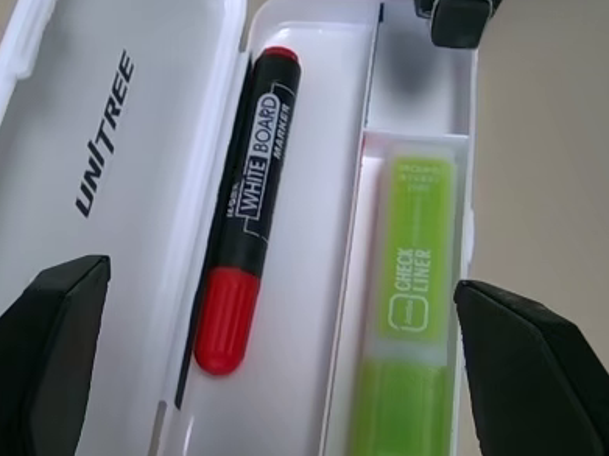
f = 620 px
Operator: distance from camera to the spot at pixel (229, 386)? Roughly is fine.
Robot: Roughly 0.19 m from the viewpoint.
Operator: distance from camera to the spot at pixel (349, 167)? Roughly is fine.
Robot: Roughly 0.23 m from the viewpoint.
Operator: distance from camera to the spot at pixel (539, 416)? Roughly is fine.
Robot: Roughly 0.09 m from the viewpoint.
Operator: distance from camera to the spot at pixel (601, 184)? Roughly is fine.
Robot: Roughly 0.22 m from the viewpoint.
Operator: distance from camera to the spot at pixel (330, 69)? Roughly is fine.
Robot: Roughly 0.25 m from the viewpoint.
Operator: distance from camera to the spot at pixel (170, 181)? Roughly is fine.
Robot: Roughly 0.21 m from the viewpoint.
